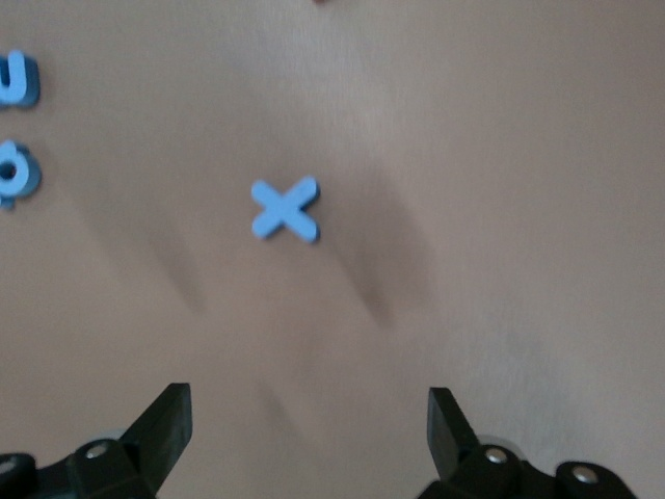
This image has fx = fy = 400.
<question>Who is nearer to the camera, the spot at pixel (118,447) or the spot at pixel (177,155)?</question>
<answer>the spot at pixel (118,447)</answer>
<question>How far apart, point to point, are the spot at pixel (584,251) and the spot at pixel (113,116) in centimeters?</question>
<answer>24.1 centimetres</answer>
<question>How far is the spot at pixel (476,218) from me, looking through this camera in centimeters?</question>
<answer>19.1 centimetres</answer>
<question>What's the z-distance of the spot at pixel (113,116) from the camera in centimeters?</question>
<answer>20.4 centimetres</answer>
<question>Depth to the spot at pixel (621,242), please. [centimeters]</question>
<answer>18.6 centimetres</answer>
<question>what is distance of the spot at pixel (584,251) to the camera
[centimeters]</question>
<answer>18.8 centimetres</answer>
<question>What's the distance to the spot at pixel (587,230) from the camera position in centimeters?</question>
<answer>18.7 centimetres</answer>
<question>Calculate the distance from the spot at pixel (621,242) to the spot at pixel (118,447). [centimeters]</question>
<answer>21.6 centimetres</answer>
